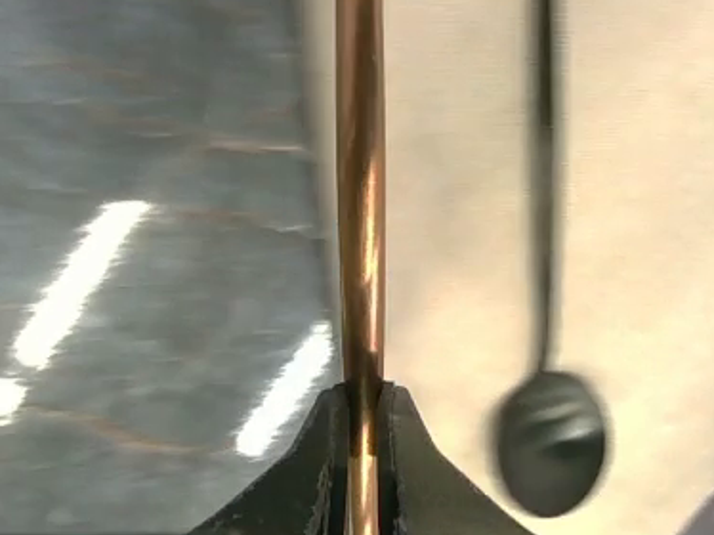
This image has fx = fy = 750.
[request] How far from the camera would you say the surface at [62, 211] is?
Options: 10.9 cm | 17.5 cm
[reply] 17.5 cm
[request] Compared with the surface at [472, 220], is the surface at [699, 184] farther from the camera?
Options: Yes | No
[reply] Yes
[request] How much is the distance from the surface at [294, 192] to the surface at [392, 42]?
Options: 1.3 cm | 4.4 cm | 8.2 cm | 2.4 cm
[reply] 4.4 cm
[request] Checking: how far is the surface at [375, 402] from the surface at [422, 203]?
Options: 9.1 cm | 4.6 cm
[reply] 9.1 cm
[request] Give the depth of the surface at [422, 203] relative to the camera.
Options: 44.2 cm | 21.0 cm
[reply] 21.0 cm
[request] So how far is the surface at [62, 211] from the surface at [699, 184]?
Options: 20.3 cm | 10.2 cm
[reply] 20.3 cm
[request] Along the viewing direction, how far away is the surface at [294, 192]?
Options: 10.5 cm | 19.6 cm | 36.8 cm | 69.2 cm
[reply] 19.6 cm
